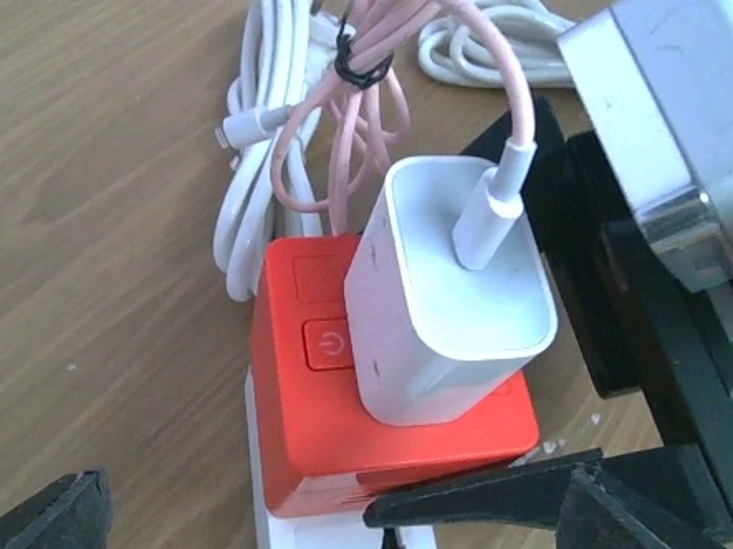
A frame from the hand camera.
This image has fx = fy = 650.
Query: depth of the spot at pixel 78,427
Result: The depth is 223 mm.
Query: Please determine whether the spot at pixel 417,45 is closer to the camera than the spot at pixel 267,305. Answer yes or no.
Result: no
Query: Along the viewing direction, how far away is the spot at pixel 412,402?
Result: 131 mm or so.
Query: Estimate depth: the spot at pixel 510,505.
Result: Roughly 145 mm from the viewpoint.
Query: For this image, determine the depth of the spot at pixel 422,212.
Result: I'd estimate 126 mm.
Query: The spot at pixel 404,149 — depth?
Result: 314 mm or so.
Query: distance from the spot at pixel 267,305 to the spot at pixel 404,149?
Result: Looks like 178 mm.
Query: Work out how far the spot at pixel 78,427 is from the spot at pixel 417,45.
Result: 257 mm or so.
